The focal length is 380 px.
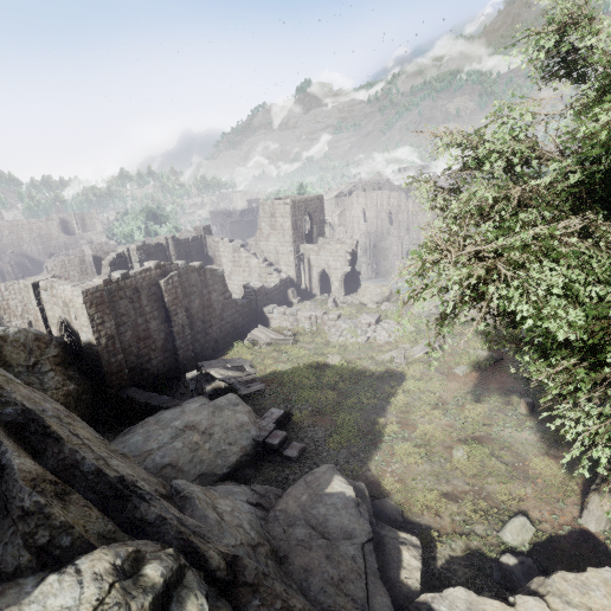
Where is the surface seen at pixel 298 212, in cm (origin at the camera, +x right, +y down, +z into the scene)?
(-81, -935, 3951)

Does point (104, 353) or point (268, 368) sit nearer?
point (104, 353)

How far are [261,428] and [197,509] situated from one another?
7.21 m

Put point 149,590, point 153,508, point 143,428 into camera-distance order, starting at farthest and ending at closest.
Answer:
point 143,428 → point 153,508 → point 149,590

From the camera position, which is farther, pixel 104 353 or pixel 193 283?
pixel 193 283

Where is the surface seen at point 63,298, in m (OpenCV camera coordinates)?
(-12.96, -0.33, 19.40)

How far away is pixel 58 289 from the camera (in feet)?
63.4

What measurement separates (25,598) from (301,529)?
7.10 meters

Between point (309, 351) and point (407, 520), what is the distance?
48.4 ft

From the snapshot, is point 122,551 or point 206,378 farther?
point 206,378

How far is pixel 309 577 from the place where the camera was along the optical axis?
841 cm

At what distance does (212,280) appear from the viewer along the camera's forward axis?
26857 millimetres

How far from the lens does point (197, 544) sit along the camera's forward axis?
6343 mm

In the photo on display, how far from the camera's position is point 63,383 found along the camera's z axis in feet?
52.3

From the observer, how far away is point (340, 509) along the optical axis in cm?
1059

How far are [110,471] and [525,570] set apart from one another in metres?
10.6

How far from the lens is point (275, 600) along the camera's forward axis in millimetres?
6093

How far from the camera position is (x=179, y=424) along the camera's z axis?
1569cm

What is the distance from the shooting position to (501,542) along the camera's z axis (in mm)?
10782

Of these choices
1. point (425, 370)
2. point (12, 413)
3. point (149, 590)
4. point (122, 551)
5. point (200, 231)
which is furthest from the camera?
point (200, 231)

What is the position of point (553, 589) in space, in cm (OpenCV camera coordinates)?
(489, 564, 750)

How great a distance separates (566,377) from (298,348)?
19.8 metres

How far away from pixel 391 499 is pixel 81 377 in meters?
15.8
